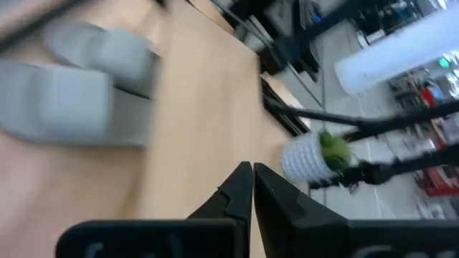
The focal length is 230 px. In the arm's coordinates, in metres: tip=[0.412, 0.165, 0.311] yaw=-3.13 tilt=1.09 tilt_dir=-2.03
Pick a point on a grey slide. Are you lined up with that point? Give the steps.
Grey slide: at (64, 107)
Going straight down, the gripper lands at: (90, 238)
Gap right in the picture ≈ -0.084 m
Gap up in the picture ≈ 0.139 m
Picture right, in the arm's axes = (cos(yaw), sin(yaw)) = (cos(-3.13), sin(-3.13)) = (-1.000, -0.012)
Picture up, in the arm's axes = (-sin(yaw), cos(yaw)) = (0.012, -1.000)
Move = gap right × picture right + gap up × picture up = -0.084 × (-1.000, -0.012) + 0.139 × (0.012, -1.000) = (0.086, -0.138) m
New position = tip + move = (0.412, 0.165) + (0.086, -0.138) = (0.498, 0.027) m
Distance to move = √(0.086² + (-0.138)²) = 0.163 m
Lined up (within 0.02 m)? 0.163 ≥ 0.02, so no
